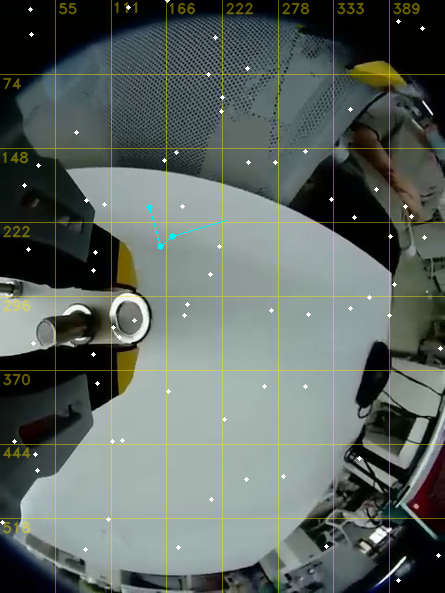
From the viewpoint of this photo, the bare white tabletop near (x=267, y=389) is 0.196 m away.
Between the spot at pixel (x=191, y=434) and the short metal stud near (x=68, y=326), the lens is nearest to the short metal stud near (x=68, y=326).
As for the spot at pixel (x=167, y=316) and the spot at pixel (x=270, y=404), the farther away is the spot at pixel (x=270, y=404).
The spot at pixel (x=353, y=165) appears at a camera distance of 0.479 m.
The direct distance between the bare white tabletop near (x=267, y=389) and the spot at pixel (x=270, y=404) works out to 0.021 m.
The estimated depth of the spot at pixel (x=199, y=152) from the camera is 0.166 m.
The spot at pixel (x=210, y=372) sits 0.179 m from the camera.
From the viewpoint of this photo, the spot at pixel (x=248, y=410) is 0.191 m away.
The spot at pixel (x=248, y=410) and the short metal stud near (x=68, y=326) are 0.187 m apart.
